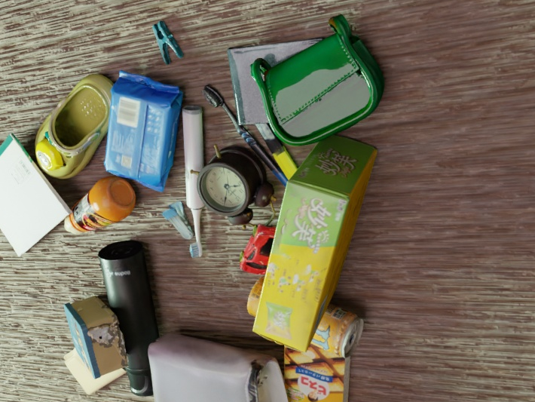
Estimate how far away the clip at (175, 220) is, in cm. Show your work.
Opposite edges: (166, 208), (193, 236)
Actual size parallel to the image plane ≈ 5.5 cm
Size in the image = √((193 − 166)² + (236 − 208)²) = 39 px
Focal length ≈ 690 px
Distance = focal length × actual size / size in the image = 690 × 5.5 / 39 = 97.3 cm
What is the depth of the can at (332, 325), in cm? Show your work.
Opposite edges: (247, 304), (355, 345)
Actual size parallel to the image plane ≈ 15.2 cm
Size in the image = √((355 − 247)² + (345 − 304)²) = 116 px
Distance = focal length × actual size / size in the image = 690 × 15.2 / 116 = 90.4 cm
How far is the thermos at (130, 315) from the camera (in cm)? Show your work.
Opposite edges: (119, 241), (150, 395)
Actual size parallel to the image plane ≈ 24.2 cm
Size in the image = √((150 − 119)² + (395 − 241)²) = 157 px
Distance = focal length × actual size / size in the image = 690 × 24.2 / 157 = 106.4 cm
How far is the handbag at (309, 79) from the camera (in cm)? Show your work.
Opposite edges: (268, 123), (378, 63)
Actual size parallel to the image plane ≈ 14.1 cm
Size in the image = √((378 − 268)² + (123 − 63)²) = 125 px
Distance = focal length × actual size / size in the image = 690 × 14.1 / 125 = 77.8 cm
